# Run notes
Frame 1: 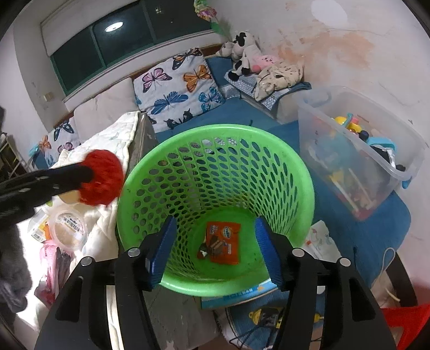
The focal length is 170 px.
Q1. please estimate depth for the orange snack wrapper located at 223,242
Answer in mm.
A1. about 378 mm

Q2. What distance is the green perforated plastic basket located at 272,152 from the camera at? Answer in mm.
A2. about 262 mm

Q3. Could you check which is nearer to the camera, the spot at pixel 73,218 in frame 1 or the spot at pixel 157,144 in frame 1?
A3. the spot at pixel 73,218 in frame 1

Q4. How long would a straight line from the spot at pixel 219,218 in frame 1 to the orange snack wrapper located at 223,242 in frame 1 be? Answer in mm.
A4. about 75 mm

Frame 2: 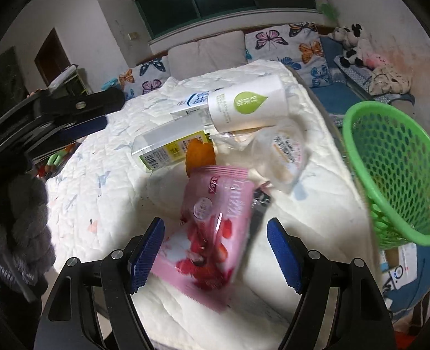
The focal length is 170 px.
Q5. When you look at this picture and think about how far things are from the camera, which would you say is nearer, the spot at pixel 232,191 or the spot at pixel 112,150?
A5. the spot at pixel 232,191

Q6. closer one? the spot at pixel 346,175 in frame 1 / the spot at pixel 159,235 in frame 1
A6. the spot at pixel 159,235 in frame 1

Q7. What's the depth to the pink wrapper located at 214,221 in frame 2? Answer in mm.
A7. about 142 mm

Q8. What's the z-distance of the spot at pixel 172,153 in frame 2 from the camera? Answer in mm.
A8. about 233 mm

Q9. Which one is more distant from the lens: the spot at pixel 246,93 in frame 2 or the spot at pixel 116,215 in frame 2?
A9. the spot at pixel 116,215 in frame 2

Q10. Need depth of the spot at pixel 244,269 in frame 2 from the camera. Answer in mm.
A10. about 127 mm

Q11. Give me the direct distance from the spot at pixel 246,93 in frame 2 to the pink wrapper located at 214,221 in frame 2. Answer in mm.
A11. about 128 mm

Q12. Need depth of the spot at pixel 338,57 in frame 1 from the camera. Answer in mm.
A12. about 436 mm

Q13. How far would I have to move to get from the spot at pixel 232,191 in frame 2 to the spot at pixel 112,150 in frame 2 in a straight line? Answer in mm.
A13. about 351 mm

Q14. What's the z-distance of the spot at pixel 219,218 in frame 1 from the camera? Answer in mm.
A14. about 439 mm

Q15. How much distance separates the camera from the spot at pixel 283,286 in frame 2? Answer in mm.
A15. about 108 mm

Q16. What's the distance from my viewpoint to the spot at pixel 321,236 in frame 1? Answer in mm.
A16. about 383 mm

